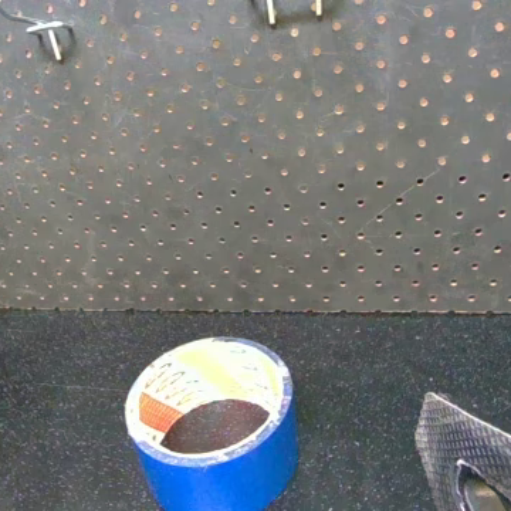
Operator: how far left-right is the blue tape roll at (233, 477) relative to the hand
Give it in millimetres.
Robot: 12 mm right
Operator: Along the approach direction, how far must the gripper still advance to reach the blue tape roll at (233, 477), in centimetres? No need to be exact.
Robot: 7 cm
